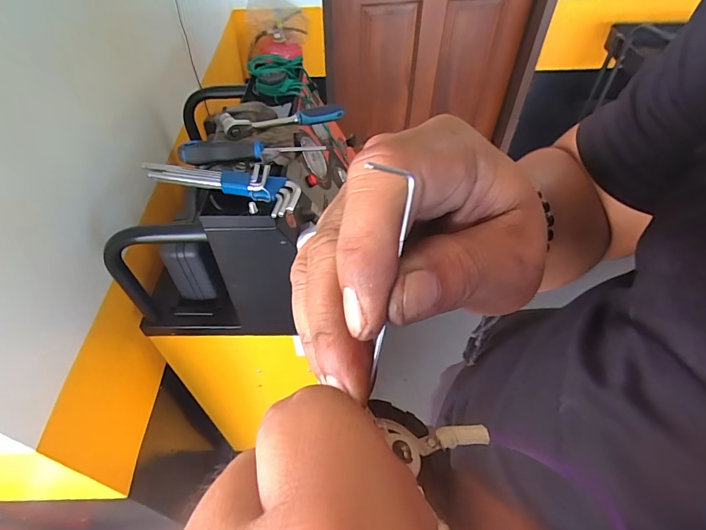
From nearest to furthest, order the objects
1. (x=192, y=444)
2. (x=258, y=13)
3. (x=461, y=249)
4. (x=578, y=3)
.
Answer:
(x=461, y=249), (x=192, y=444), (x=258, y=13), (x=578, y=3)

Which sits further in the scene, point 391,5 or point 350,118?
point 350,118

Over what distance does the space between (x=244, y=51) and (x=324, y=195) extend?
102.3cm

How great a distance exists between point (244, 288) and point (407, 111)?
4.886 ft

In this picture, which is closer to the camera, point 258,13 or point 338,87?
point 258,13

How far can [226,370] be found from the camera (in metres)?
0.757

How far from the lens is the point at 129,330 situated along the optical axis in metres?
0.632

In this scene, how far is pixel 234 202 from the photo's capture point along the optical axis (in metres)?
0.485

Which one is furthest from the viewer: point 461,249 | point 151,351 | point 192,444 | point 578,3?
point 578,3

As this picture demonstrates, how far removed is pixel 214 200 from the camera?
0.480 meters

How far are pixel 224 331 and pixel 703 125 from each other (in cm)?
61.4

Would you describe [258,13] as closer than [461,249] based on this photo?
No

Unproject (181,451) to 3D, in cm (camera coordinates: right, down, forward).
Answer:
(-48.2, 52.0, 108.7)

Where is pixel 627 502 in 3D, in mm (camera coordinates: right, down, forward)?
(138, 121, 208)

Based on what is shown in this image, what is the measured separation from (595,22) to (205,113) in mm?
1397

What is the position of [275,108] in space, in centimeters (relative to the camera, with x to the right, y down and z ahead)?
(-13.6, -27.1, 68.2)

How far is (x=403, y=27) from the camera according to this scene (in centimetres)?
148.2

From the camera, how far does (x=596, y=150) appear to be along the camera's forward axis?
1.028 ft

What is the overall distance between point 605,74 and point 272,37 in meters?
1.203

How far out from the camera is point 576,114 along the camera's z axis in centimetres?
160.1

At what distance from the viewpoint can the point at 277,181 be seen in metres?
0.485

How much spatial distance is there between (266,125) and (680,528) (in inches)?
22.47

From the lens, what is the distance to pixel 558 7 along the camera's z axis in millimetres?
1434
